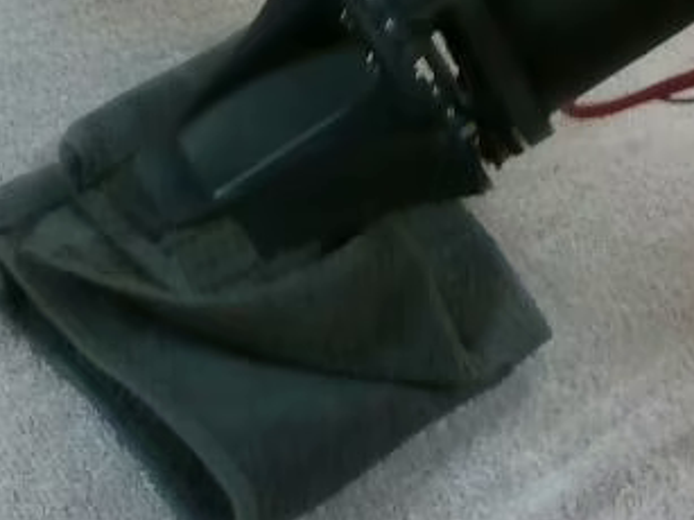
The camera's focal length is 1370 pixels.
Operator: Say the depth of the point at x=123, y=258.
A: 57.4 in
B: 16.6 in
C: 106.9 in
D: 30.8 in
Robot: B
Operator: Can you tell how far the point at x=37, y=134 is from the camera?
A: 10.9 in
B: 17.7 in
C: 28.7 in
Robot: B
Operator: Which of these is closer to the viewer: the point at x=39, y=163 or the point at x=645, y=134?
A: the point at x=645, y=134
B: the point at x=39, y=163
Robot: B
Operator: How far does the camera sit from the point at x=77, y=304?
A: 53.4 in
B: 24.1 in
C: 16.2 in
D: 35.9 in
Robot: C
Operator: What is the Euclidean distance between the point at x=37, y=134 and the point at x=227, y=16?
A: 6.2 in
B: 3.8 in
C: 10.3 in
D: 16.9 in
Robot: B
Operator: Guess how far the point at x=227, y=16 is from the lens.
A: 11.6 in
B: 20.1 in
Robot: B
